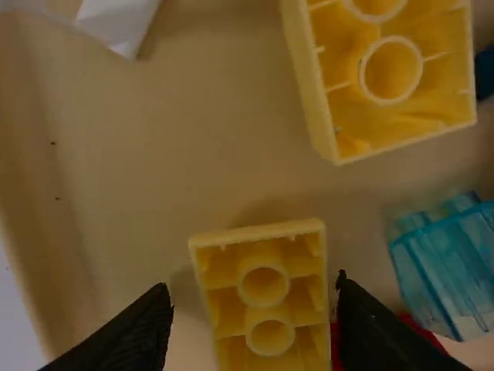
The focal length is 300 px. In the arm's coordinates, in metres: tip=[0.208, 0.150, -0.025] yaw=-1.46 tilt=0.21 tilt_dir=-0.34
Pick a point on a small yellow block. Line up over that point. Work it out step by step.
Small yellow block: pixel (266, 328)
Going straight down, the gripper lands at: (255, 297)
Error right in the image ≈ 0.001 m
Error up in the image ≈ 0.001 m
Image right, in the arm's axes = (cos(yaw), sin(yaw)) = (cos(-1.46), sin(-1.46)) = (0.111, -0.994)
Image up, in the arm's axes = (-sin(yaw), cos(yaw)) = (0.994, 0.111)
Move = error right · image right + error up · image up = 0.001 · (0.111, -0.994) + 0.001 · (0.994, 0.111) = (0.001, -0.001) m
Goal = tip + move = (0.208, 0.150) + (0.001, -0.001) = (0.209, 0.149) m
Length of the move = √(0.001² + (-0.001)²) = 0.001 m
Lined up before the move (within 0.02 m)? 0.001 < 0.02, so yes
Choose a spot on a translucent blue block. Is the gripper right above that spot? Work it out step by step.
Translucent blue block: pixel (448, 263)
Going straight down, the gripper lands at: (255, 297)
Error right in the image ≈ 0.056 m
Error up in the image ≈ 0.014 m
Image right, in the arm's axes = (cos(yaw), sin(yaw)) = (cos(-1.46), sin(-1.46)) = (0.111, -0.994)
Image up, in the arm's axes = (-sin(yaw), cos(yaw)) = (0.994, 0.111)
Move = error right · image right + error up · image up = 0.056 · (0.111, -0.994) + 0.014 · (0.994, 0.111) = (0.020, -0.054) m
Goal = tip + move = (0.208, 0.150) + (0.020, -0.054) = (0.228, 0.096) m
Length of the move = √(0.020² + (-0.054)²) = 0.058 m
Lined up (within 0.02 m)? 0.058 ≥ 0.02, so no
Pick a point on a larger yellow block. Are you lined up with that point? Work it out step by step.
Larger yellow block: pixel (394, 77)
Going straight down, the gripper lands at: (255, 297)
Error right in the image ≈ 0.028 m
Error up in the image ≈ 0.064 m
Image right, in the arm's axes = (cos(yaw), sin(yaw)) = (cos(-1.46), sin(-1.46)) = (0.111, -0.994)
Image up, in the arm's axes = (-sin(yaw), cos(yaw)) = (0.994, 0.111)
Move = error right · image right + error up · image up = 0.028 · (0.111, -0.994) + 0.064 · (0.994, 0.111) = (0.067, -0.021) m
Goal = tip + move = (0.208, 0.150) + (0.067, -0.021) = (0.275, 0.129) m
Length of the move = √(0.067² + (-0.021)²) = 0.070 m
Lined up (within 0.02 m)? 0.070 ≥ 0.02, so no
